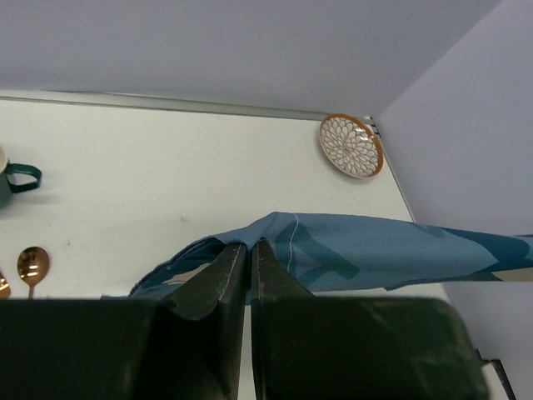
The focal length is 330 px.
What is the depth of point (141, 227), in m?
0.579
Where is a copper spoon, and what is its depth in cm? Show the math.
Position in the image: (34, 262)
Endpoints: (33, 247), (33, 291)
Apparent size = 291 - 247 = 44 px
Actual size ≈ 6.5 cm
Depth = focal length · actual size / apparent size = 330 · 6.5 / 44 = 48.8 cm
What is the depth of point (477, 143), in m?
0.778
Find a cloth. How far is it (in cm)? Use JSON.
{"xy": [331, 252], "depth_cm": 17.0}
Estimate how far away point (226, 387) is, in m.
0.081
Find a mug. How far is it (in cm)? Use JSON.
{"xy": [12, 170], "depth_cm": 44.5}
